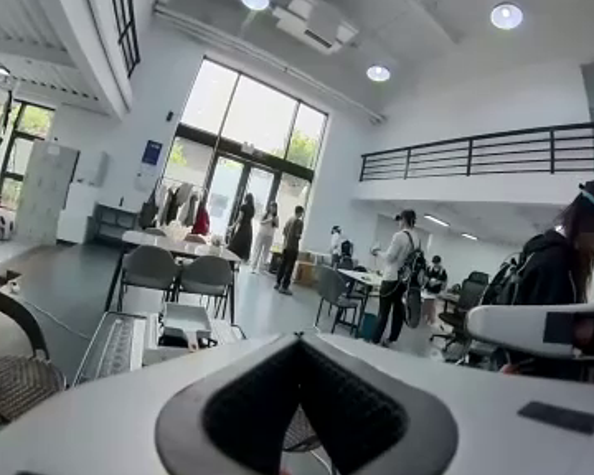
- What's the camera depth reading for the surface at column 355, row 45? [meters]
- Looks like 4.80 m.
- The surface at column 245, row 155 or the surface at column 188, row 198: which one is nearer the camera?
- The surface at column 188, row 198, by the look of it.
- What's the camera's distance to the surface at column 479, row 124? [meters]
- I'd say 3.86 m.
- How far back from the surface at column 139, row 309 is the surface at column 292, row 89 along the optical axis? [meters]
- Approximately 3.13 m.
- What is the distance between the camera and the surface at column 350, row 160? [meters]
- About 6.27 m from the camera.
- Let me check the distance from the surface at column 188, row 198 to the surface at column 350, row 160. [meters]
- The distance is about 4.12 m.
